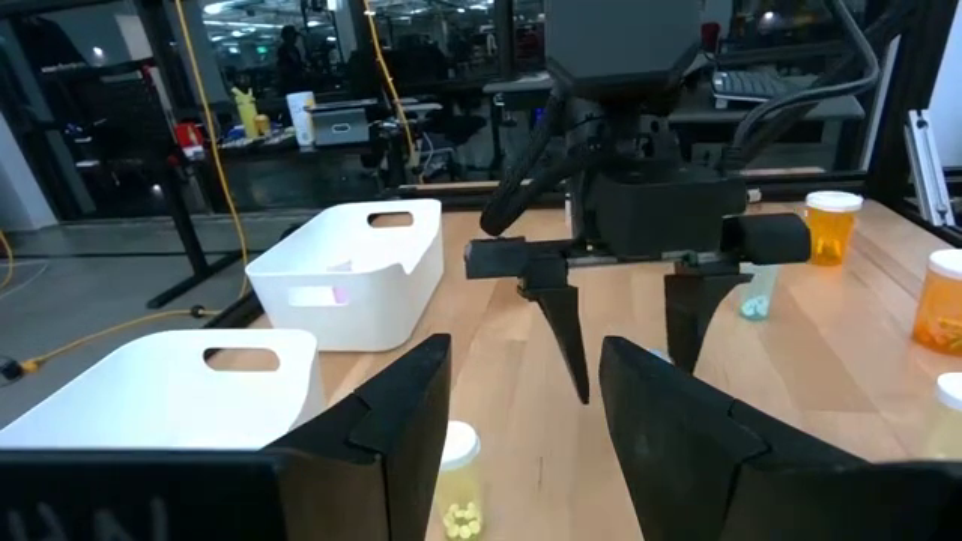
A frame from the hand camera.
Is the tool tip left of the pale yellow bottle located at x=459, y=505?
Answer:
No
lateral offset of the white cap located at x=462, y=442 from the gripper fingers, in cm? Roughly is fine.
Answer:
My estimate is 2 centimeters to the left.
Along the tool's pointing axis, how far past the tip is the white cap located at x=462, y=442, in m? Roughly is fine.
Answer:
It's 0.10 meters.
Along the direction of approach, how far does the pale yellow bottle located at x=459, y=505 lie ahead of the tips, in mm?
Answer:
104 millimeters.
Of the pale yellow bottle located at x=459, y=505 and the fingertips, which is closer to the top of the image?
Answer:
The fingertips are nearer the top of the image than the pale yellow bottle located at x=459, y=505.
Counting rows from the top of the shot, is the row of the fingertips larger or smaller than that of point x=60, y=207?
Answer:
The row number is larger for the fingertips.
